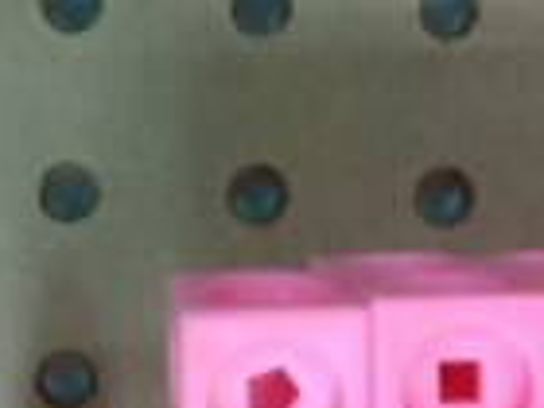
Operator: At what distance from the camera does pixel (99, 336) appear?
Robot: The z-distance from the camera to pixel (99, 336) is 0.158 metres.
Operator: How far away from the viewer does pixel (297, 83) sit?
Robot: Pixel (297, 83) is at a depth of 0.160 metres.
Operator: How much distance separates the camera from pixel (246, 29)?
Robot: In this image, the depth of pixel (246, 29) is roughly 0.159 metres.
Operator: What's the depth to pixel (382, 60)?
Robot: The distance between the lens and pixel (382, 60) is 0.161 metres.
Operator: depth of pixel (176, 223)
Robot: The photo places pixel (176, 223) at a depth of 0.159 metres.
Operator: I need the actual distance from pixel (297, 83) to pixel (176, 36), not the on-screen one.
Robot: The straight-line distance between pixel (297, 83) and pixel (176, 36) is 0.017 metres.
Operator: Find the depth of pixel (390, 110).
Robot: As far as I can tell, pixel (390, 110) is 0.162 metres from the camera.
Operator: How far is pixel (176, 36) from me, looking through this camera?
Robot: The distance from the camera to pixel (176, 36) is 0.157 metres.
